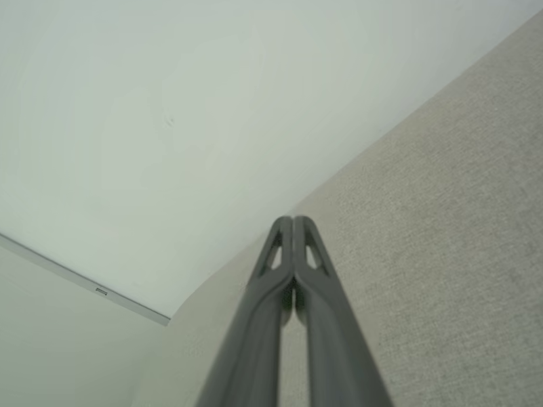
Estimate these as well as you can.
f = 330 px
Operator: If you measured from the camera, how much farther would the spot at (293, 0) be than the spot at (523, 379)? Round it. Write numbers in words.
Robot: fourteen inches
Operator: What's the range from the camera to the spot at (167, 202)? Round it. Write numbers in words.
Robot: thirty-two inches
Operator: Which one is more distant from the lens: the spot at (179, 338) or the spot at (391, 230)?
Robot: the spot at (179, 338)
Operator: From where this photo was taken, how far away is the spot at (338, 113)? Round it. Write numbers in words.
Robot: twenty-four inches
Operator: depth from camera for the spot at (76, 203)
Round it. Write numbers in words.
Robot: thirty-four inches
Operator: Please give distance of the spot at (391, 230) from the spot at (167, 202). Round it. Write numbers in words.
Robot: twenty-five inches
